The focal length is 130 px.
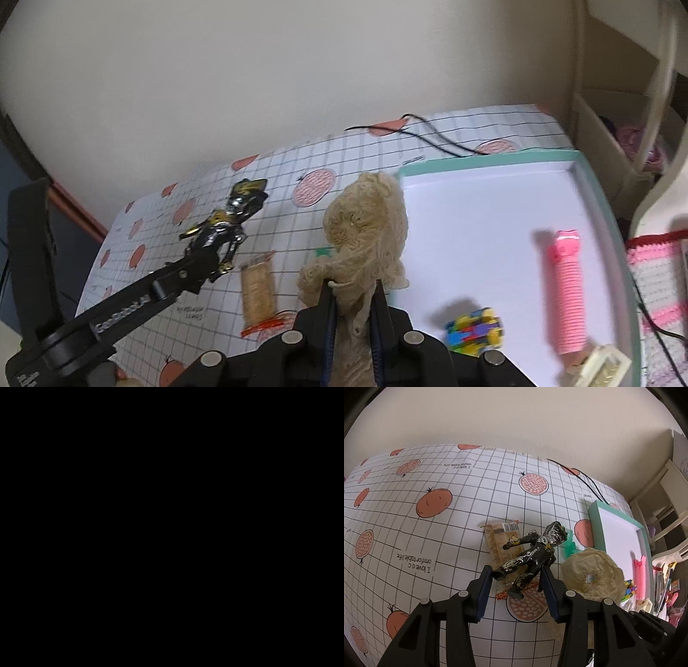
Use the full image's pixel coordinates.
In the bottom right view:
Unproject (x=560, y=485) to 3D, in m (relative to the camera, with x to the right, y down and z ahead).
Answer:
(0.104, -0.115, 0.278)

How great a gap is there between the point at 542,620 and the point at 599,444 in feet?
1.500

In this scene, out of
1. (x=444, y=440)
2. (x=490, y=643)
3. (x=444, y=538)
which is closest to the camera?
(x=490, y=643)

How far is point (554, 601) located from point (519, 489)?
21.3 centimetres

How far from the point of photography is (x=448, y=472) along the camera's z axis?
0.753ft

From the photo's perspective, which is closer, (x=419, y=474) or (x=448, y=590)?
(x=448, y=590)

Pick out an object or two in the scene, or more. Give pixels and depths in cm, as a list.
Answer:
- wrapped snack packet (502,537): 16.4 cm
- table (408,537): 15.7 cm

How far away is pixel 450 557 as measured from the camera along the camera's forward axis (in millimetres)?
163

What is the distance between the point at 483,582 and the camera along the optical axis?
92 mm

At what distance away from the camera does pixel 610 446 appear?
0.256 m

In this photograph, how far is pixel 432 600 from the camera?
13.1 cm

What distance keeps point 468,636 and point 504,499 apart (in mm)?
208

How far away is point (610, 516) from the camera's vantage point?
26.5cm

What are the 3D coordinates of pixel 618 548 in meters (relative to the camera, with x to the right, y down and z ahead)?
(0.236, 0.029, 0.232)

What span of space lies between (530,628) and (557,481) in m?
0.296

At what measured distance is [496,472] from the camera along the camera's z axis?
253 mm

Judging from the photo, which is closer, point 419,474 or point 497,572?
point 497,572

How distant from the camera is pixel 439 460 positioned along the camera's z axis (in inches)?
9.65
